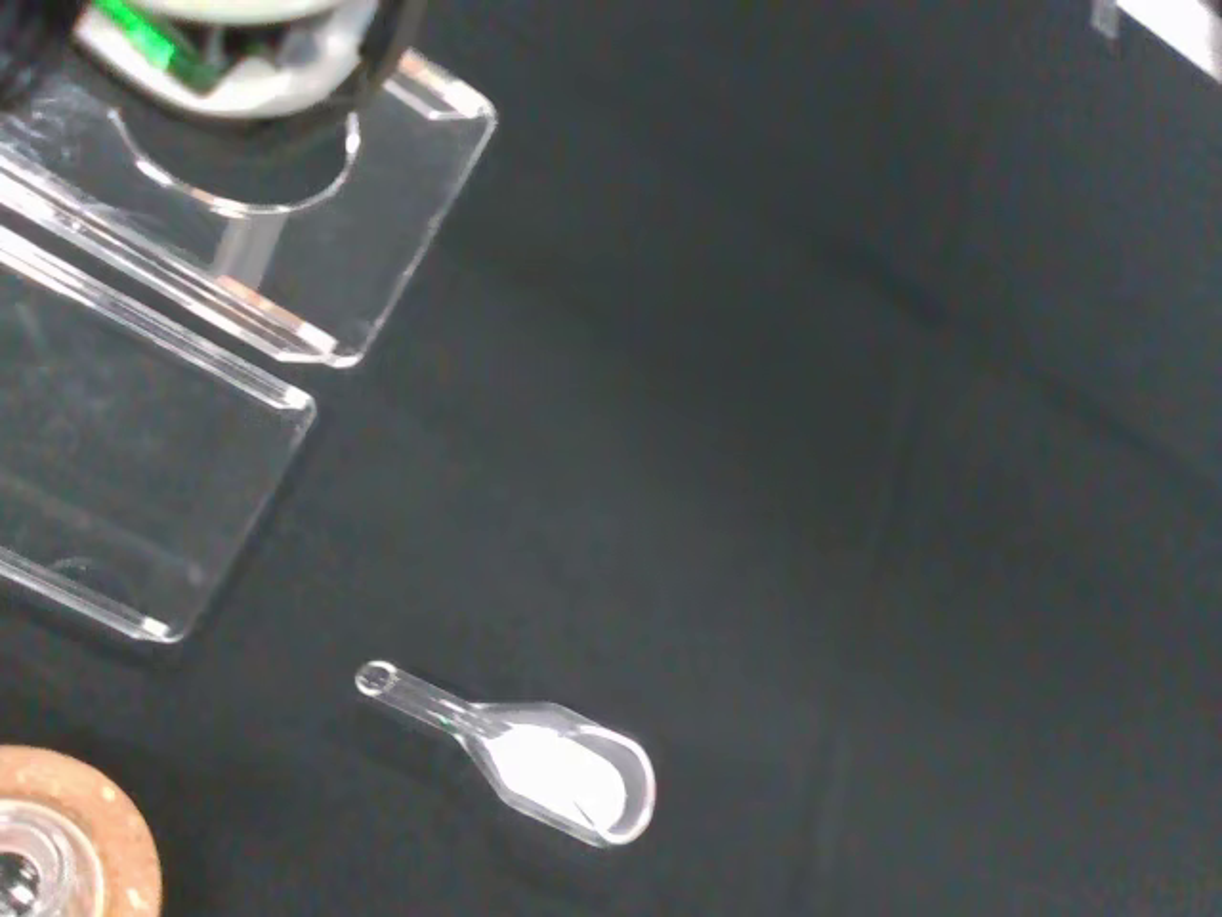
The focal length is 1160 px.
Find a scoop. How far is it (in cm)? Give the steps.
Position in the image: (526, 759)
Edge pixels: (357, 670), (651, 812)
Span in the image = √((651 - 357)² + (812 - 670)²) = 326 px
Physical span ≈ 10.9 cm
Depth = focal length × physical span / span in the image = 1160 × 10.9 / 326 = 38.8 cm
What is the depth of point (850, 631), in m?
0.473
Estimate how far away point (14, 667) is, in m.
0.331
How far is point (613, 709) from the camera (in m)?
0.411
